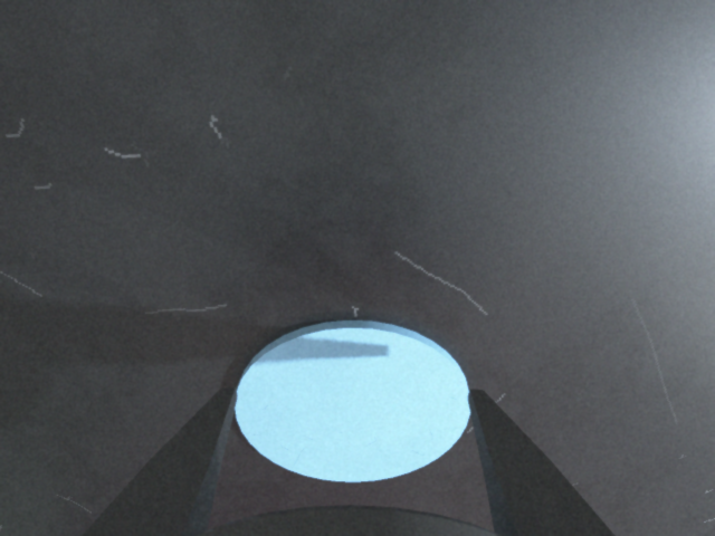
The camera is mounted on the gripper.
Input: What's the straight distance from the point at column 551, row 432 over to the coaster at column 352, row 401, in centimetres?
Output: About 8.8 cm
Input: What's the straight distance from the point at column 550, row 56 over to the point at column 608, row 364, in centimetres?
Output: About 11.5 cm
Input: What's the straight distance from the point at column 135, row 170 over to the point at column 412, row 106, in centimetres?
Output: About 7.7 cm
